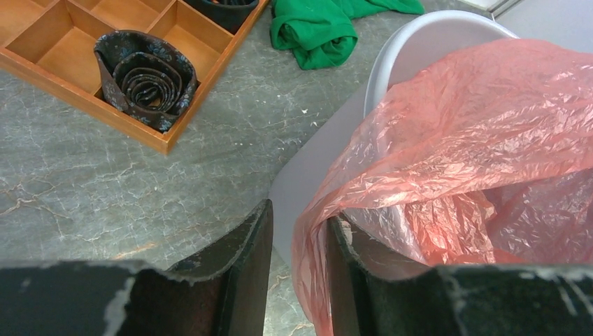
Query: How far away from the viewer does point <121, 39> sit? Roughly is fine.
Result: 12 inches.
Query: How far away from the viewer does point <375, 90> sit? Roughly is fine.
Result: 7 inches.
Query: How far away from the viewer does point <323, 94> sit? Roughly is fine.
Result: 19 inches.
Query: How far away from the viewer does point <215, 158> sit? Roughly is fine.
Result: 15 inches.
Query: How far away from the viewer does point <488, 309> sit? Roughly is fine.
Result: 1 inch.
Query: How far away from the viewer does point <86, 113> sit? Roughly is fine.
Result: 13 inches.
